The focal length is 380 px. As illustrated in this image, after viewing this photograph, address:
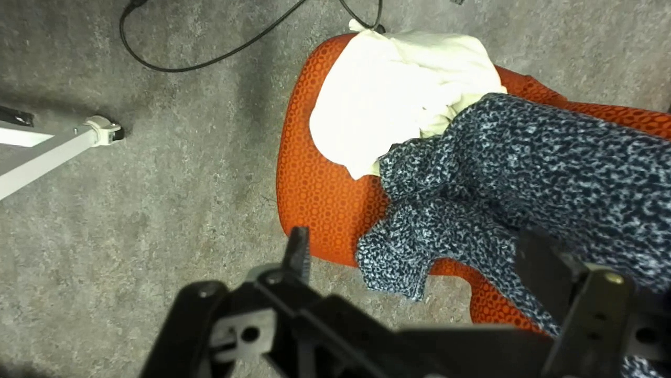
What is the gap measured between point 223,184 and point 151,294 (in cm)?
54.9

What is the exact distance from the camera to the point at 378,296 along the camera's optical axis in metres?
1.638

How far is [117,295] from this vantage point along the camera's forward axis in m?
1.437

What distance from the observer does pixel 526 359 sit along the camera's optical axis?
8.5 centimetres

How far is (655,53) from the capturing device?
47.19 inches

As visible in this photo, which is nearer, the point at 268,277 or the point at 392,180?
the point at 268,277

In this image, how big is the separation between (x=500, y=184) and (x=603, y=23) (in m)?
0.936

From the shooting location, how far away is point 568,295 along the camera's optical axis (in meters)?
0.122

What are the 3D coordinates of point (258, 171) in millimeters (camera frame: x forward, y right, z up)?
(1277, -260, 61)

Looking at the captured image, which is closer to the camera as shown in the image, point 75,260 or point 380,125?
point 380,125

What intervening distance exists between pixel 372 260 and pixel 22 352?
1567mm

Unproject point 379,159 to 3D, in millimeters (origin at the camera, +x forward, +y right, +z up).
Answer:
(774, 86, 62)

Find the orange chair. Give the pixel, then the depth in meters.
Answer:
(325, 220), 0.864 meters

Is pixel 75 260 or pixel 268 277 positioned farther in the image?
pixel 75 260

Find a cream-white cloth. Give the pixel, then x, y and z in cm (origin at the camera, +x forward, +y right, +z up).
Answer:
(388, 99), at (67.8, 9.1, 15.9)

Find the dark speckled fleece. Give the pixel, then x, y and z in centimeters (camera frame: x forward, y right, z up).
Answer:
[566, 179], at (47.8, 28.7, 1.3)

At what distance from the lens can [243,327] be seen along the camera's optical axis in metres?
0.113

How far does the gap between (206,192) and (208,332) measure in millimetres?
1269

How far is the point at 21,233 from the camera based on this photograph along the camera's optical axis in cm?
131.0

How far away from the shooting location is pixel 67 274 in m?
1.384
